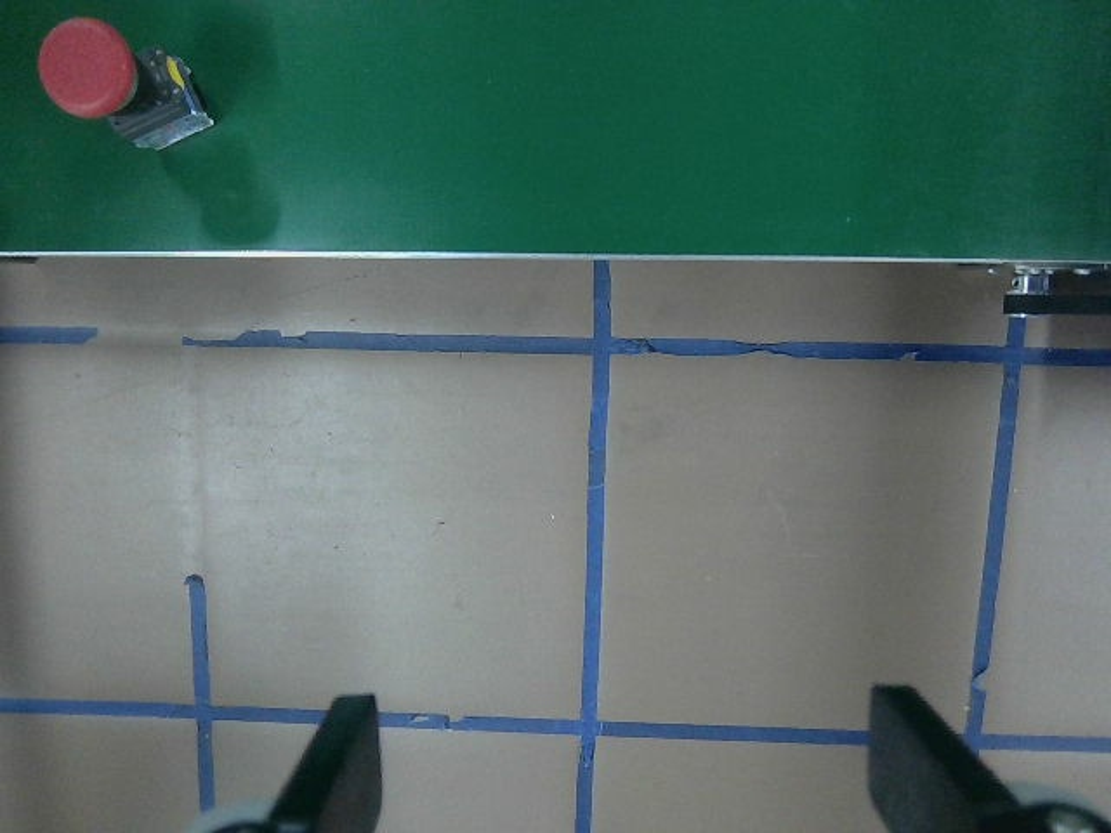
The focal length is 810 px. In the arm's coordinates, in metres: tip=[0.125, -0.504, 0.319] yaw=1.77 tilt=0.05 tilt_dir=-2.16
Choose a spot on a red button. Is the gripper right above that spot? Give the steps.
Red button: at (87, 61)
Spot straight below the gripper: (601, 472)
Offset right in the image ≈ -0.214 m
Offset up in the image ≈ 0.199 m
Image right, in the arm's axes = (cos(yaw), sin(yaw)) = (cos(1.77), sin(1.77)) = (-0.198, 0.980)
Image up, in the arm's axes = (-sin(yaw), cos(yaw)) = (-0.980, -0.198)
Move = offset right · image right + offset up · image up = -0.214 · (-0.198, 0.980) + 0.199 · (-0.980, -0.198) = (-0.153, -0.249) m
Goal = tip + move = (0.125, -0.504) + (-0.153, -0.249) = (-0.028, -0.753) m
Length of the move = √((-0.153)² + (-0.249)²) = 0.292 m
Lined up (within 0.02 m)? 0.292 ≥ 0.02, so no
